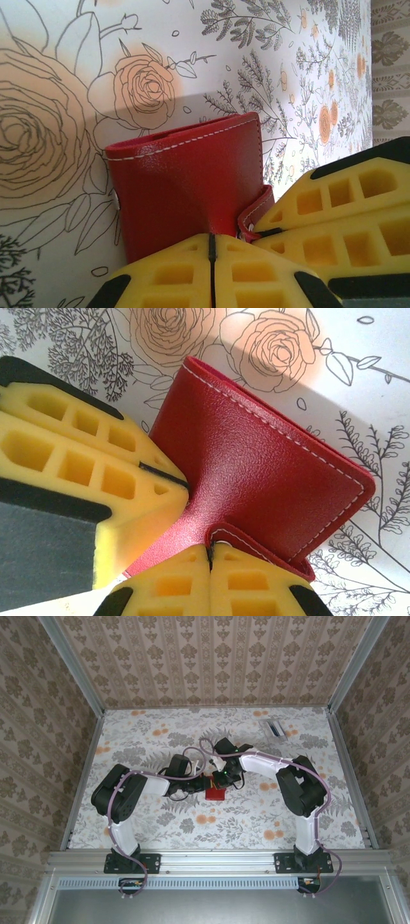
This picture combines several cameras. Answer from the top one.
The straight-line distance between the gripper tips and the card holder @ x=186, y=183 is 2.9 centimetres.
